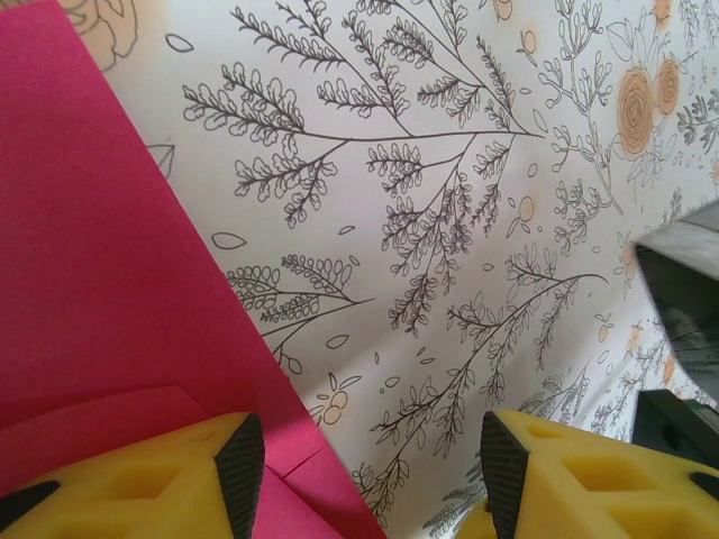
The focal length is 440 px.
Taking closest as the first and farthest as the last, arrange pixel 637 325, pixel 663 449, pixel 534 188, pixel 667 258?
pixel 667 258, pixel 663 449, pixel 534 188, pixel 637 325

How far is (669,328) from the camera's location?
101 millimetres

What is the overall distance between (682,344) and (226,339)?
101 millimetres

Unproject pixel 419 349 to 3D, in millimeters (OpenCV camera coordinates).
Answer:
(16, 23, 127)

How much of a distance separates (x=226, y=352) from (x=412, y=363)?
0.188 ft

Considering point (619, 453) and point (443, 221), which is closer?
point (619, 453)

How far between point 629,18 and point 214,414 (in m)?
0.222

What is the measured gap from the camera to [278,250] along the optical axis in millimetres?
95

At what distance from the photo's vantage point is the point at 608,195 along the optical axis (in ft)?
0.628

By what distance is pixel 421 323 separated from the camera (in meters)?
0.126

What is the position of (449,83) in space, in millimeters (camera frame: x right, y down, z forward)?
(24, -53, 123)

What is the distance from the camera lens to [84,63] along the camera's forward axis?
0.221 feet

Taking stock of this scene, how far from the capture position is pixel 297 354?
10.1cm

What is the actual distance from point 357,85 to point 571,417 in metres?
0.168

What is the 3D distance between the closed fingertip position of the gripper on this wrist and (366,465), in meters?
0.031

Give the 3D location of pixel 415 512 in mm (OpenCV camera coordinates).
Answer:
(16, 75, 134)

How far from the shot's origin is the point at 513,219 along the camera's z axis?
0.149 m

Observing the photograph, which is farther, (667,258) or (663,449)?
(663,449)

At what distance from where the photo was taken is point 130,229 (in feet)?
0.242

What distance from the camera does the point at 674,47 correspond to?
219mm

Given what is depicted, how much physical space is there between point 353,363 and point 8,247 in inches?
2.93

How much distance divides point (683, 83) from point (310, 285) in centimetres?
24.8

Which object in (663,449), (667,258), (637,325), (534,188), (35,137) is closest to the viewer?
(35,137)

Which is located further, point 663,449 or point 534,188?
point 534,188

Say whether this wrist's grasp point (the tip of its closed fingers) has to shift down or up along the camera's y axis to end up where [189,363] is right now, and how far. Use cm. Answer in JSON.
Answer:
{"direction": "up", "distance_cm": 1.7}

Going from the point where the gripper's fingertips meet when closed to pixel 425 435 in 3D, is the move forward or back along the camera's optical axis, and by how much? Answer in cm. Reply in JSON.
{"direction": "forward", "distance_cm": 3.9}

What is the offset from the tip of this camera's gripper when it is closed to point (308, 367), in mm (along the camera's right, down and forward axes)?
(-15, -11, 10)
